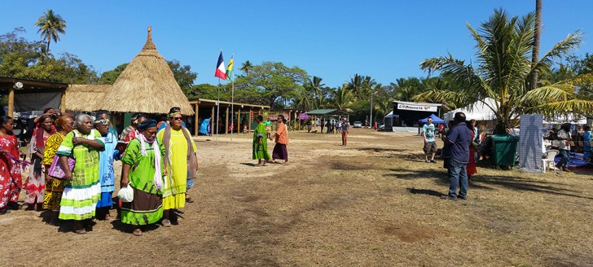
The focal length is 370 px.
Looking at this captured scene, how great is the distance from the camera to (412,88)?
60.2 m

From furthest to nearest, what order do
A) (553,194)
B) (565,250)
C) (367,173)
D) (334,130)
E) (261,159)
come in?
(334,130) > (261,159) > (367,173) > (553,194) > (565,250)

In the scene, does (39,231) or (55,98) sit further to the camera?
(55,98)

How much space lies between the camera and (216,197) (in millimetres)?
6645

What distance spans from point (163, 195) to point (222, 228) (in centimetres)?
86

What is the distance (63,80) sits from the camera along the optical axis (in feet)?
104

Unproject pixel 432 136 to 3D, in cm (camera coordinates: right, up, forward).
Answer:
(445, -9, 1218)

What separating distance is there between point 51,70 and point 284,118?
2760 centimetres

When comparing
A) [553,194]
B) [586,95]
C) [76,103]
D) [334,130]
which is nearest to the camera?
[553,194]

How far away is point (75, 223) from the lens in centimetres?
440

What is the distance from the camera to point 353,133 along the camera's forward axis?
37281mm

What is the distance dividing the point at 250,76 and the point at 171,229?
51.8 m

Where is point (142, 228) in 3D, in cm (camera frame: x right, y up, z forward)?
(-186, -115, 453)

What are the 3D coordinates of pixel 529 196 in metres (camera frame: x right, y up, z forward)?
(4.37, -1.18, 6.99)

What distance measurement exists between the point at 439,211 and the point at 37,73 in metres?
32.0

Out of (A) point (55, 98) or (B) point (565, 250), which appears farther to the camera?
(A) point (55, 98)

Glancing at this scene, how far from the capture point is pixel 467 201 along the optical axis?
6469 millimetres

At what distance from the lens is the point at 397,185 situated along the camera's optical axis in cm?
804

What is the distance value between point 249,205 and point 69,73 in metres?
33.8

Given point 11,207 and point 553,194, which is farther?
point 553,194

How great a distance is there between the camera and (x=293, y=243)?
4191mm

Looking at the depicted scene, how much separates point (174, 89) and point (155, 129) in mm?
18391

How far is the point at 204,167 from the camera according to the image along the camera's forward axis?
1052 cm
